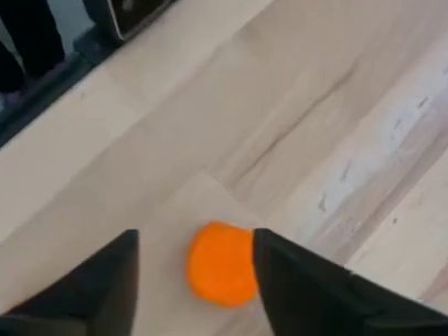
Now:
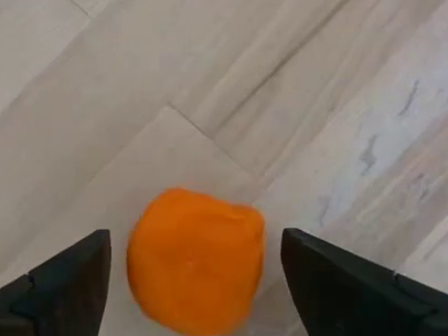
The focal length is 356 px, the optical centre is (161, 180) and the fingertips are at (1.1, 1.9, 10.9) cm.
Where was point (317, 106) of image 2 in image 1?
[295, 172]
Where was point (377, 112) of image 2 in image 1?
[328, 178]
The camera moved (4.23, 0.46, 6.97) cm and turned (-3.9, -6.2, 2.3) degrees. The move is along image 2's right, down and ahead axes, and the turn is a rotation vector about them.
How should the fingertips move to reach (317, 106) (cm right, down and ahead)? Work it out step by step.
Same point in image 1: (295, 172)
Lens distortion: small
Corrected for the turn = (295, 172) rotated by (3.9, 6.2, -2.3) degrees = (341, 140)
Parallax in y = 140 - 106 = 34 px
Pixels from centre = 140 - 180 = -40 px
Depth = (focal length * move down - pixels from centre * move ahead) / parallax = (356 * 0.46 - (-40) * 6.97) / 34 = (163.76 - (-278.8)) / 34 = 442.56 / 34 = 13.0 cm
Right of the camera = (x - centre x) * depth / focal length = (317 - 161) * 13.0 / 356 = 5.7 cm
Down from the camera = (y - centre y) * depth / focal length = (106 - 180) * 13.0 / 356 = -2.7 cm
Offset = (right, down, depth) - fingertips = (5.7, -2.7, 13.0) - (1.1, 1.9, 10.9) = (4.6, -4.6, 2.1) cm
Between the fingers? no
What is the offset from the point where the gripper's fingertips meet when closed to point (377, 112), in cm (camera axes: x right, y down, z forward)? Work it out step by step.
Same point in image 1: (328, 178)
Lens distortion: small
Corrected for the turn = (328, 178) rotated by (3.9, 6.2, -2.3) degrees = (378, 145)
Parallax in y = 145 - 112 = 33 px
Pixels from centre = 145 - 180 = -35 px
Depth = (focal length * move down - pixels from centre * move ahead) / parallax = (356 * 0.46 - (-35) * 6.97) / 33 = (163.76 - (-243.95)) / 33 = 407.71 / 33 = 12.4 cm
Right of the camera = (x - centre x) * depth / focal length = (377 - 161) * 12.4 / 356 = 7.5 cm
Down from the camera = (y - centre y) * depth / focal length = (112 - 180) * 12.4 / 356 = -2.4 cm
Offset = (right, down, depth) - fingertips = (7.5, -2.4, 12.4) - (1.1, 1.9, 10.9) = (6.4, -4.3, 1.5) cm
Between the fingers? no
